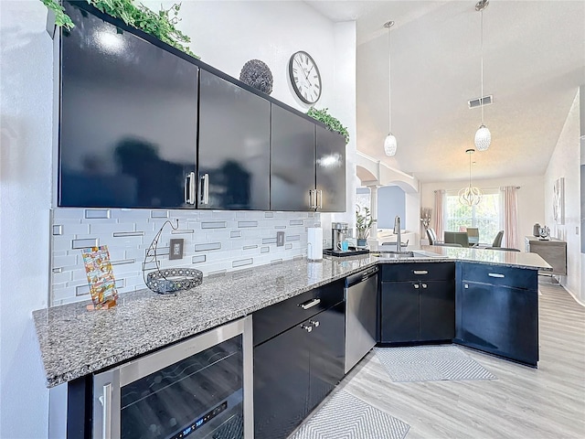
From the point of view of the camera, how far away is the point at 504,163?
754cm

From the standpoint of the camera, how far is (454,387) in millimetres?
2170

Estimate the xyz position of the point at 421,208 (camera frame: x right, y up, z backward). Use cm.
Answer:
(460, 37, -1014)

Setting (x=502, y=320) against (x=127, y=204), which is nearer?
(x=127, y=204)

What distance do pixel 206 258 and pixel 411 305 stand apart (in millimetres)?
1995

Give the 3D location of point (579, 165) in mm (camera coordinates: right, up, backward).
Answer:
(4446, 830, -4422)

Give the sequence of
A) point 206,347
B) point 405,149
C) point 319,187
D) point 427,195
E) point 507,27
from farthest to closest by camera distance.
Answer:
1. point 427,195
2. point 405,149
3. point 507,27
4. point 319,187
5. point 206,347

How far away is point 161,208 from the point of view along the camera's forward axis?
129 cm

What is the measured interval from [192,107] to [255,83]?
2.32 feet

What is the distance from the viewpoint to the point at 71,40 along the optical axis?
102 cm

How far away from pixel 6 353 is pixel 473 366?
308cm

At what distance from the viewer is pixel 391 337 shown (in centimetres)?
274

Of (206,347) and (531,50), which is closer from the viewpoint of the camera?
(206,347)

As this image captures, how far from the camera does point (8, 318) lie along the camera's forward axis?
111 centimetres

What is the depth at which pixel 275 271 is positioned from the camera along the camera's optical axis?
6.95 ft

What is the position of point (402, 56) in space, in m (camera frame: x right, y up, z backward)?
(1.66, 2.47, -4.31)

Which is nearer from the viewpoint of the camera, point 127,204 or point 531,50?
point 127,204

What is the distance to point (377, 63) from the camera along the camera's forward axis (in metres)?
4.50

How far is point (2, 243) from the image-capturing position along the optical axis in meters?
1.11

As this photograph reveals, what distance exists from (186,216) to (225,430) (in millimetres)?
1130

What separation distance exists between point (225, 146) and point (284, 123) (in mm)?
618

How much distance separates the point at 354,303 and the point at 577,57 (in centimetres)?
493

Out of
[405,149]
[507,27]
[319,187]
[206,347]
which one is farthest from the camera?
[405,149]
